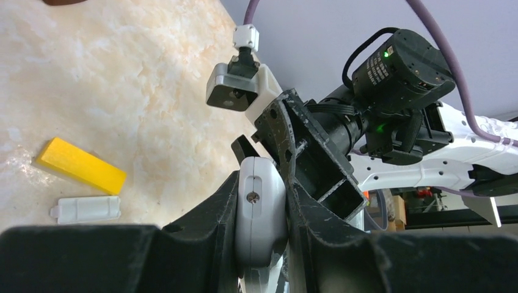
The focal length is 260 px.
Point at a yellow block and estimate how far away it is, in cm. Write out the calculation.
Location: (62, 157)
Edges: (76, 179), (87, 153)
Span in pixels = √((87 - 76)² + (179 - 153)²) = 28 px
Real span ≈ 2.6 cm
Depth = focal length × real span / span in pixels = 260 × 2.6 / 28 = 24.1 cm
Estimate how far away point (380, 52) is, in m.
0.216
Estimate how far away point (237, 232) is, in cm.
10.0
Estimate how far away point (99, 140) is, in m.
0.284
